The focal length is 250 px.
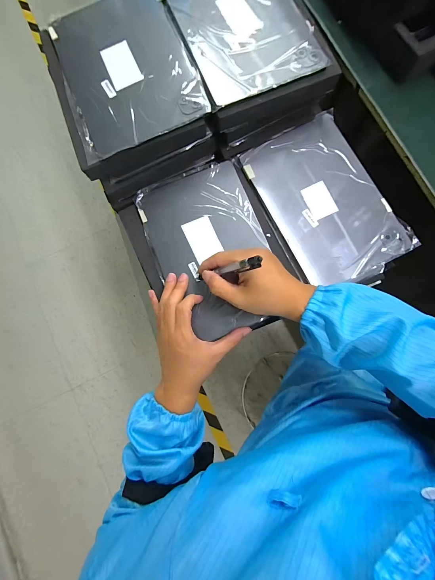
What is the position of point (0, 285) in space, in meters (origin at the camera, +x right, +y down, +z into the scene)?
(-0.966, -0.020, 1.089)

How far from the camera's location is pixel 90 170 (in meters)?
0.352

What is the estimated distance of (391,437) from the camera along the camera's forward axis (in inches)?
11.75

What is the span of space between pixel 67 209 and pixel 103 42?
3.000 ft

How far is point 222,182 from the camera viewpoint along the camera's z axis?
0.389 m

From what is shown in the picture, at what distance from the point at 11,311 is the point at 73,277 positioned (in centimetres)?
30.6

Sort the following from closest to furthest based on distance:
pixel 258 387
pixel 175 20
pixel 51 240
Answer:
pixel 175 20 → pixel 258 387 → pixel 51 240

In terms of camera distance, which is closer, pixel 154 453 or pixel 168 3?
pixel 154 453

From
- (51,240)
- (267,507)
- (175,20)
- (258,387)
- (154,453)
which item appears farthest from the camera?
(51,240)

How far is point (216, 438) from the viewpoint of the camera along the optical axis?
96.7 centimetres

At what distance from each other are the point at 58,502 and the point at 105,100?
4.294 ft

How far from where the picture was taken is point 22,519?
91.7 cm

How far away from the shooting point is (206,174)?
391 mm

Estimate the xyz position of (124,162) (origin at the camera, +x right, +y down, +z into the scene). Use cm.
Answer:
(-13.3, -18.4, 35.4)

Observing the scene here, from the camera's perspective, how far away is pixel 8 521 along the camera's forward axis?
0.913 metres

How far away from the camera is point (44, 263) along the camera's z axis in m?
1.110

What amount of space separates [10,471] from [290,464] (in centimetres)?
121.8

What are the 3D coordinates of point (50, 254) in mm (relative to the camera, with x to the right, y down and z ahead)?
(-764, -160, 1119)

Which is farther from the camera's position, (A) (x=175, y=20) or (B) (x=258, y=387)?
(B) (x=258, y=387)

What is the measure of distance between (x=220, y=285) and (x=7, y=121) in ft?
5.159

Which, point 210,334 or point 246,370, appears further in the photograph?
point 246,370

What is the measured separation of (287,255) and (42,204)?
1181 mm

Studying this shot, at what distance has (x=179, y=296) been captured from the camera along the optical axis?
0.349m
